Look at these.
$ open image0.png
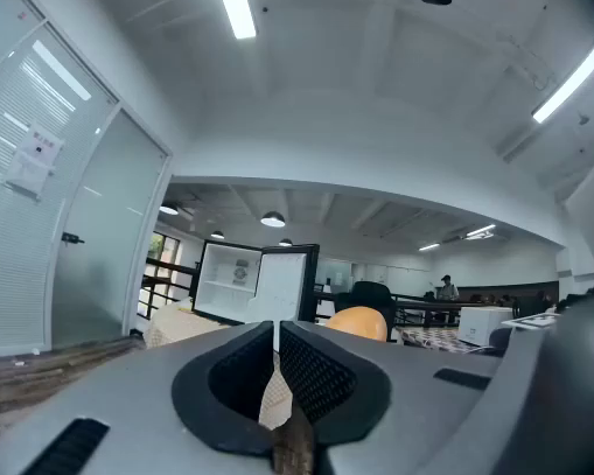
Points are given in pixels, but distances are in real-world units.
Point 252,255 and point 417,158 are 2.3 m apart.
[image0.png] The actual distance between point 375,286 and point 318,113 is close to 2.2 m.
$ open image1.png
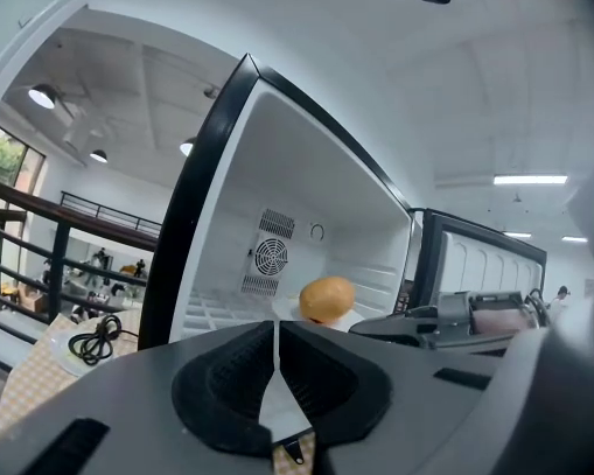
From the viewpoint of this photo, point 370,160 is 0.2 m away.
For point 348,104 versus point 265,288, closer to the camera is point 265,288.
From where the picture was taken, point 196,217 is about 0.1 m away.
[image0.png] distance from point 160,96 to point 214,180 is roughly 1.4 m
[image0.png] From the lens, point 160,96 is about 1.5 m away.
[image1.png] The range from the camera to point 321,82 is 1.2 m.
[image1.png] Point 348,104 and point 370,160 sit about 1.6 m from each other.
